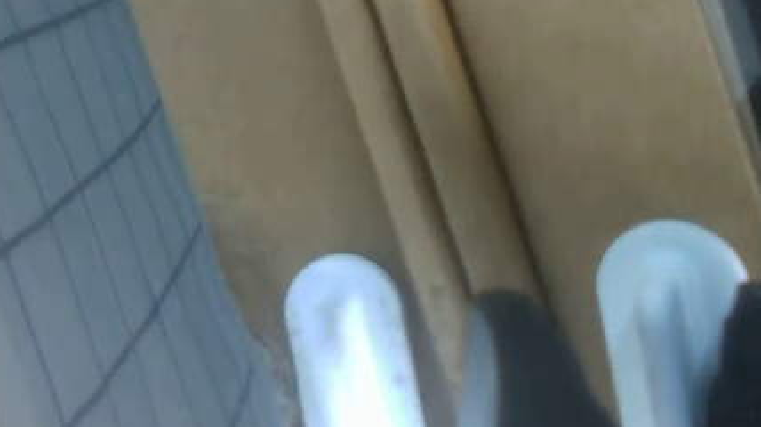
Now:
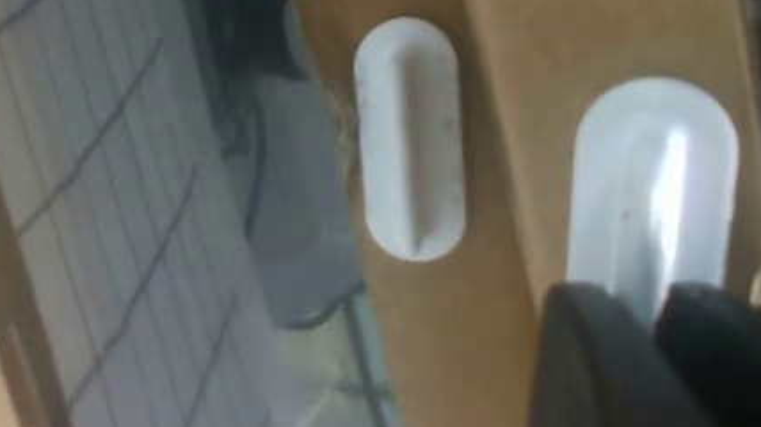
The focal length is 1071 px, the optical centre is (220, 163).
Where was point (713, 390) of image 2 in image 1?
on the gripper
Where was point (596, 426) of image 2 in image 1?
on the gripper
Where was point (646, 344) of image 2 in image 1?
on the gripper
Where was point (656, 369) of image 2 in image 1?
on the gripper
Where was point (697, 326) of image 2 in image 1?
on the gripper
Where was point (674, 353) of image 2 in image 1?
on the gripper
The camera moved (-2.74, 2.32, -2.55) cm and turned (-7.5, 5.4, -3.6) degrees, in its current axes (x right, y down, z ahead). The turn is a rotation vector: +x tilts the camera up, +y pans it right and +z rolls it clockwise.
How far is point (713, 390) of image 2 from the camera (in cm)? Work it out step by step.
Same point in image 1: it moves with the camera, so can't triangulate
Depth by eye ≈ 9.9 cm
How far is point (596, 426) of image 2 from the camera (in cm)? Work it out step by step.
Same point in image 1: it moves with the camera, so can't triangulate
Depth by eye ≈ 9.3 cm
